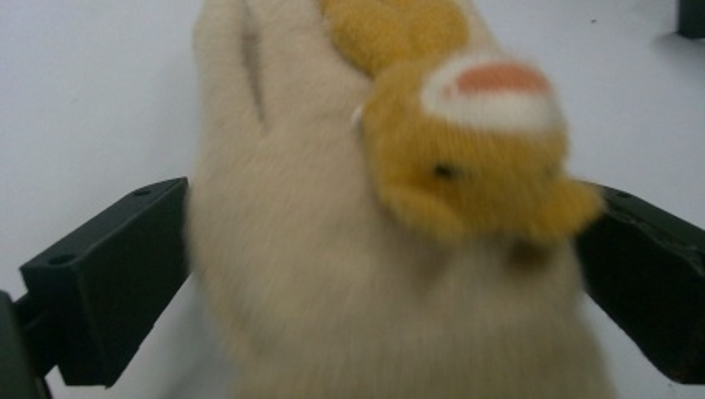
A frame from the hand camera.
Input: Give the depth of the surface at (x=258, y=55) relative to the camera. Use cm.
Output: approximately 11.8 cm
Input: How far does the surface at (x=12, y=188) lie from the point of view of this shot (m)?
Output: approximately 0.117 m
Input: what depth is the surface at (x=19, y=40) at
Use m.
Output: approximately 0.138 m
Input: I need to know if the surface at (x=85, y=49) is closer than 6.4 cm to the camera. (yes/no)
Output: no
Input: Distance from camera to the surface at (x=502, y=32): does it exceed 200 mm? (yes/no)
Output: no
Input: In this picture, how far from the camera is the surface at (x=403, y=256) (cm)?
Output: approximately 8.8 cm
